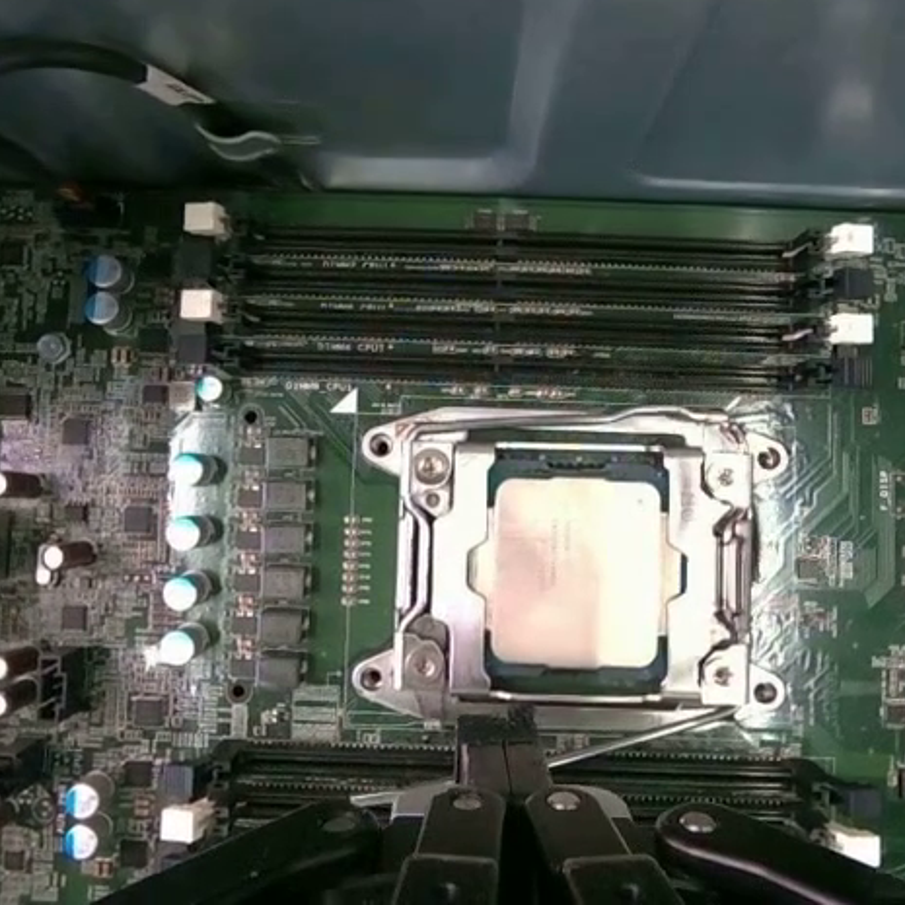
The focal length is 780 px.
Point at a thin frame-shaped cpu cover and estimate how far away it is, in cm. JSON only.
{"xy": [440, 452], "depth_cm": 18.0}
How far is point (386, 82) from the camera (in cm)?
14.7
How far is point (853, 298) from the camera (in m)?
0.172
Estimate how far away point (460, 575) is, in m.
0.179
